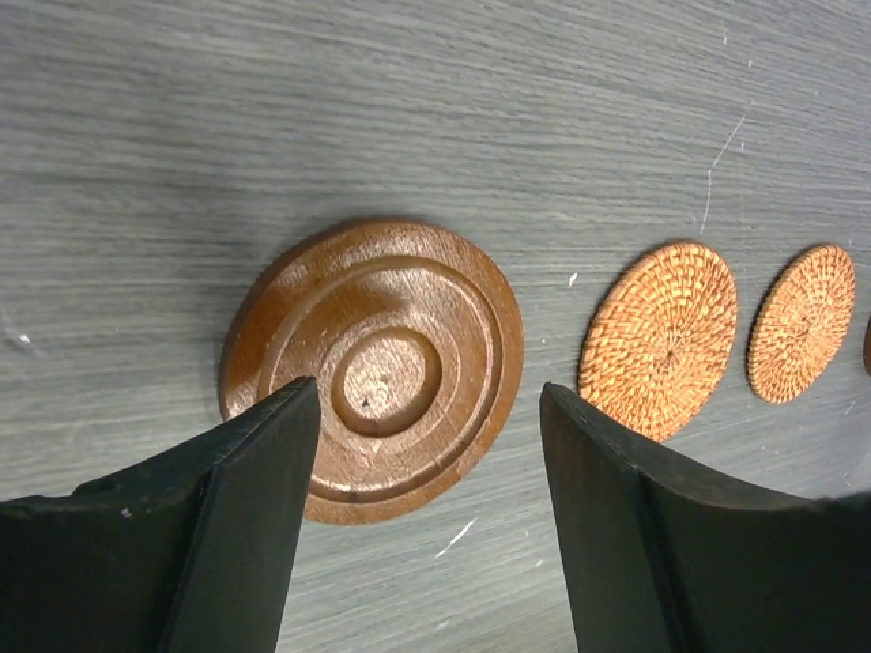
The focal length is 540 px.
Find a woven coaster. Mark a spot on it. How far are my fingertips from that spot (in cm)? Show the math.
Where the fingertips would meet: pixel (428, 389), depth ≈ 14.9 cm
Woven coaster: pixel (803, 323), depth ≈ 31.1 cm
Forward = object depth - fingertip depth = 31.1 - 14.9 = 16.2 cm
Right of the fingertips ≈ 21.9 cm
Down from the fingertips ≈ -2.0 cm
Distance = √(forward² + right² + down²) = √(16.2² + 21.9² + (-2.0)²) = 27.3 cm
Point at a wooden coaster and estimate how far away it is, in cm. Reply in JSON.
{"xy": [391, 312], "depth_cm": 17.6}
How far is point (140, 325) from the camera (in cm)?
14.8
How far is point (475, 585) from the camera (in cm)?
25.0
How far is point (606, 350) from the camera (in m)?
0.236
